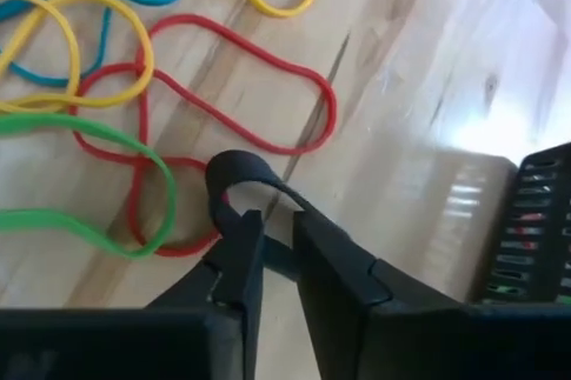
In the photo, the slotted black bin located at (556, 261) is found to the right of the gripper.
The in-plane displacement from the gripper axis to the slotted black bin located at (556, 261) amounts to 10.7 cm right and 3.0 cm down.
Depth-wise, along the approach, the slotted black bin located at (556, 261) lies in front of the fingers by 2.8 cm.
